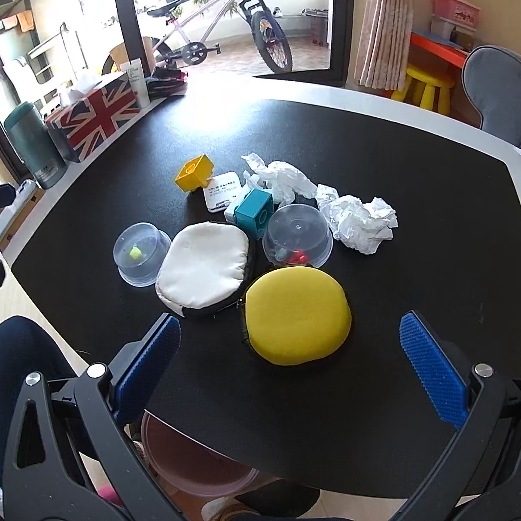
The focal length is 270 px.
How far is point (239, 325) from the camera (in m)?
0.191
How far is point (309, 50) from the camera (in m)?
1.909
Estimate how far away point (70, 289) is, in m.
0.206
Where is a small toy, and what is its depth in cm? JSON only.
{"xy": [194, 175], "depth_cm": 24.9}
